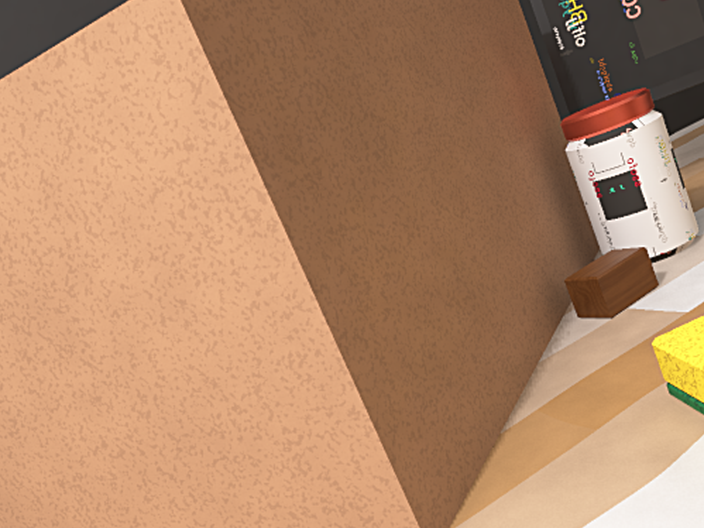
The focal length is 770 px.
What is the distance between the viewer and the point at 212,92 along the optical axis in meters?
0.259

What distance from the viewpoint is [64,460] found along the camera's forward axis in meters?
0.359

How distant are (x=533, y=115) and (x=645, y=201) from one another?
0.340 ft

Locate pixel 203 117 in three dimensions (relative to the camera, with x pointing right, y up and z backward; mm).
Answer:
(-48, 48, -264)

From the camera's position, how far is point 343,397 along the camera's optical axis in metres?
0.277

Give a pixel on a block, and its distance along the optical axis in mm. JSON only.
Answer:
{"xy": [611, 283], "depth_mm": 441}

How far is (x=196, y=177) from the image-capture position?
0.896 ft

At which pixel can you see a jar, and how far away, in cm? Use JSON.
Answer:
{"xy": [629, 177], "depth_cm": 49.3}

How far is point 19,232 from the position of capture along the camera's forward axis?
0.321 m

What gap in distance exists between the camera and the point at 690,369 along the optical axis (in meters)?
0.287

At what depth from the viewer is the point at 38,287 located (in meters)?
0.327

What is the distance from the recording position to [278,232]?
266mm

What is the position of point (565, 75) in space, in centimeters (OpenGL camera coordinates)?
(18.6, 16.4, -66.3)
